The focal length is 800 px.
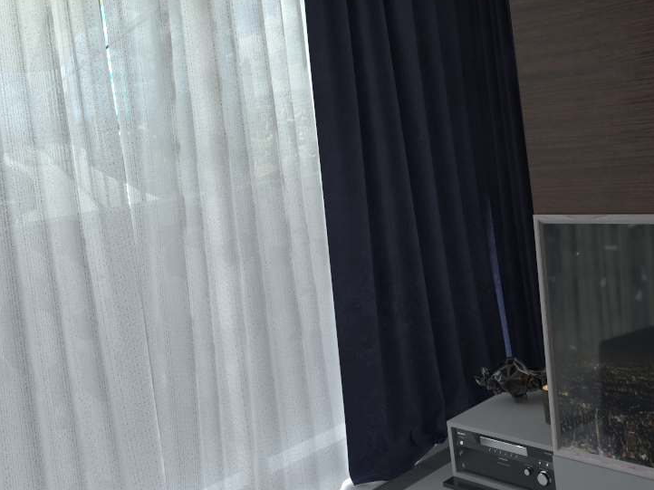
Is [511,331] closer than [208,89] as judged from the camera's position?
No

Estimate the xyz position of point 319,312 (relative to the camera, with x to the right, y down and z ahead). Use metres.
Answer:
(-0.03, 0.29, 3.46)

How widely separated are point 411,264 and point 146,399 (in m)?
1.42

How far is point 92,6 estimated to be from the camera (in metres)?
2.65

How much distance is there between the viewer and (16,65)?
8.15ft

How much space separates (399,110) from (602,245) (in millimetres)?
1596

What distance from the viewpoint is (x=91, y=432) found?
2.75 m

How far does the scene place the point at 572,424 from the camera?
239cm

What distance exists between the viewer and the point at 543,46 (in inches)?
88.2

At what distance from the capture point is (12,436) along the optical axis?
8.40ft

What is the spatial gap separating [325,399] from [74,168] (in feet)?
4.86

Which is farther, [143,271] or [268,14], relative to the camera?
[268,14]

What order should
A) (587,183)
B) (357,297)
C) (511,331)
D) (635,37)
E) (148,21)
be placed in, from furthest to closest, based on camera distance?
(511,331) > (357,297) > (148,21) > (587,183) > (635,37)

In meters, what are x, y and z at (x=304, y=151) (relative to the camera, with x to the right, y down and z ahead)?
(-0.09, -0.39, 3.36)

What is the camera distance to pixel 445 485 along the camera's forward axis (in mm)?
2774

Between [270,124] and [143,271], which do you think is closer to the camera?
[143,271]

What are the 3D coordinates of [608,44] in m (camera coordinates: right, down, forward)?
(0.75, -0.53, 2.10)

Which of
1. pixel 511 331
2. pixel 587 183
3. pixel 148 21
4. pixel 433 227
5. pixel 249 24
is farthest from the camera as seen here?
pixel 511 331

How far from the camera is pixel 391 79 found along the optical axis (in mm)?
3603

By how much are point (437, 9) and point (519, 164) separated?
2.87ft

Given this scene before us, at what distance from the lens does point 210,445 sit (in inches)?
121

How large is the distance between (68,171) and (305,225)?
1083mm

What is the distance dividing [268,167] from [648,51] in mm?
1580
